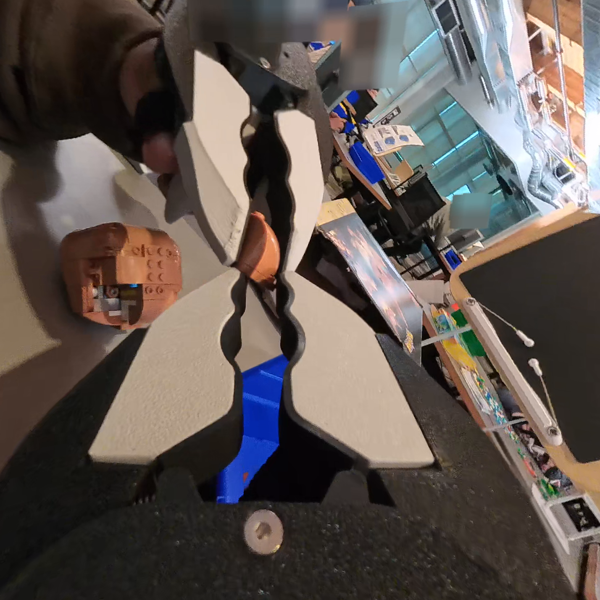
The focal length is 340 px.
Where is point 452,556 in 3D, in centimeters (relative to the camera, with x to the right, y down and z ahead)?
(2.1, 3.6, 5.1)

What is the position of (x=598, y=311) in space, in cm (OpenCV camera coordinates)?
(39.0, 1.4, 49.9)

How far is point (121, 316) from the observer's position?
8.12 inches

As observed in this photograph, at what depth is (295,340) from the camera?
0.097 m

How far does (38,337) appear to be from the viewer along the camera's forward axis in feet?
0.595

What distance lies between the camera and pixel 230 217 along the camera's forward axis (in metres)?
0.125

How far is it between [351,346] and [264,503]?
0.048 meters

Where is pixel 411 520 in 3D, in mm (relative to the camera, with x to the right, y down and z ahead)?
(17, 34, 55)

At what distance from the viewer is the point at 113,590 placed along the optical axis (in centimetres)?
4.2

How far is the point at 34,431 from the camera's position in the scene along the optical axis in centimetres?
6.2

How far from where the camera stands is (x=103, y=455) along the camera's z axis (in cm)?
6.0

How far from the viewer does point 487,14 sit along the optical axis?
16.821ft

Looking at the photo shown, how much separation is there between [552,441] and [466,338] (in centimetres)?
168.2

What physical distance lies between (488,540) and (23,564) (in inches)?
2.77

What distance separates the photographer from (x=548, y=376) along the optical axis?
489 mm

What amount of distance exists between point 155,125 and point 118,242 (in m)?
0.074

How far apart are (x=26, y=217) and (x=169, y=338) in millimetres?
205
